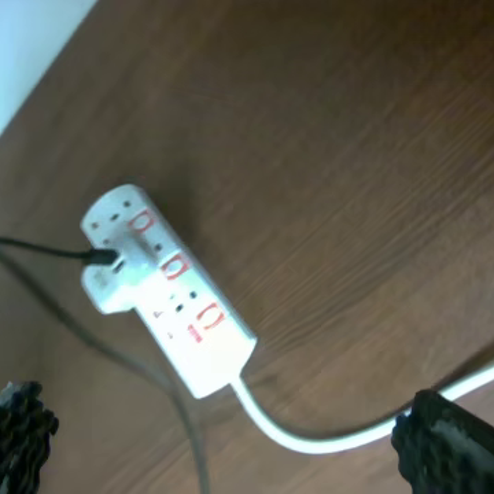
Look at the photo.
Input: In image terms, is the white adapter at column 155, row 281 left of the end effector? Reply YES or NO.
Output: YES
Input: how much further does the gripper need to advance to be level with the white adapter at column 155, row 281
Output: 268 mm
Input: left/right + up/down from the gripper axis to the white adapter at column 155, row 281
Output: left: 66 mm; down: 119 mm
